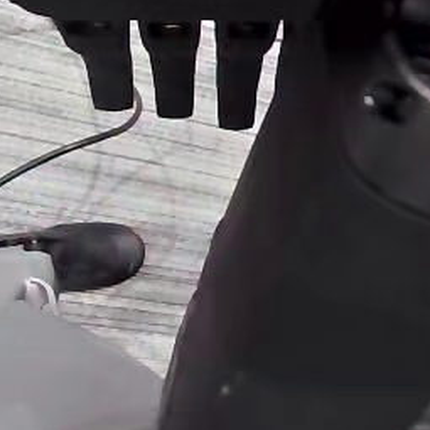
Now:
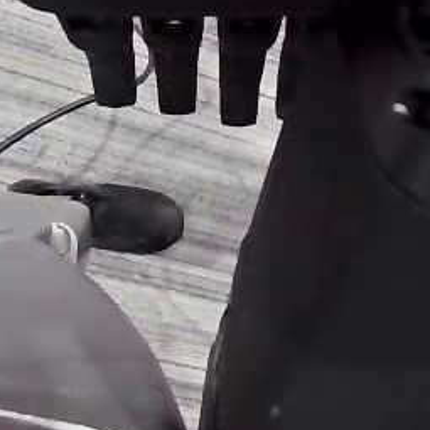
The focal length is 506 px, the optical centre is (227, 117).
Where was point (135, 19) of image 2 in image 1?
on the gripper
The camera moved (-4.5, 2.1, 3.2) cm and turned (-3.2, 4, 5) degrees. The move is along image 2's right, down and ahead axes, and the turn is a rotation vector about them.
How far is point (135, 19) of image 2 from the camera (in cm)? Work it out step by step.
Same point in image 1: it moves with the camera, so can't triangulate
Depth by eye ≈ 6.6 cm
